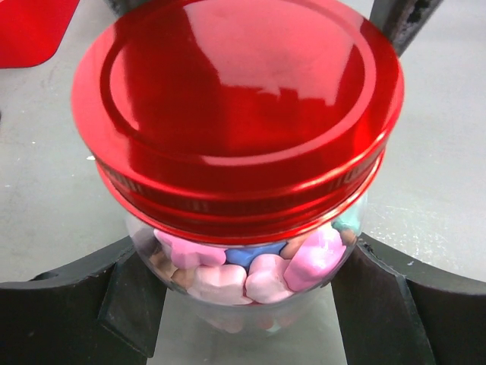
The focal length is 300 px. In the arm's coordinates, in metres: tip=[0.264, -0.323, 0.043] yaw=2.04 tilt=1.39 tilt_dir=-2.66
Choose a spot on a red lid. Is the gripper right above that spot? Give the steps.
Red lid: pixel (235, 99)
Where the gripper would land: (248, 221)
Error right in the image ≈ 0.006 m (as if seen from straight overhead; perspective puts the point's pixel left of the landing spot)
Error up in the image ≈ -0.017 m (as if seen from straight overhead; perspective puts the point's pixel above the landing spot)
Image right, in the arm's axes = (cos(yaw), sin(yaw)) = (cos(2.04), sin(2.04)) = (-0.452, 0.892)
Image up, in the arm's axes = (-sin(yaw), cos(yaw)) = (-0.892, -0.452)
Move = error right · image right + error up · image up = 0.006 · (-0.452, 0.892) + (-0.017) · (-0.892, -0.452) = (0.012, 0.013) m
Goal = tip + move = (0.264, -0.323) + (0.012, 0.013) = (0.276, -0.310) m
Length of the move = √(0.012² + 0.013²) = 0.018 m
Lined up (within 0.02 m)? 0.018 < 0.02, so yes
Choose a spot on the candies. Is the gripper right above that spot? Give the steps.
Candies: pixel (251, 274)
Where the gripper would land: (248, 221)
Error right in the image ≈ 0.006 m
Error up in the image ≈ -0.039 m
Image right, in the arm's axes = (cos(yaw), sin(yaw)) = (cos(2.04), sin(2.04)) = (-0.452, 0.892)
Image up, in the arm's axes = (-sin(yaw), cos(yaw)) = (-0.892, -0.452)
Move = error right · image right + error up · image up = 0.006 · (-0.452, 0.892) + (-0.039) · (-0.892, -0.452) = (0.032, 0.023) m
Goal = tip + move = (0.264, -0.323) + (0.032, 0.023) = (0.296, -0.300) m
Length of the move = √(0.032² + 0.023²) = 0.039 m
Lined up (within 0.02 m)? 0.039 ≥ 0.02, so no
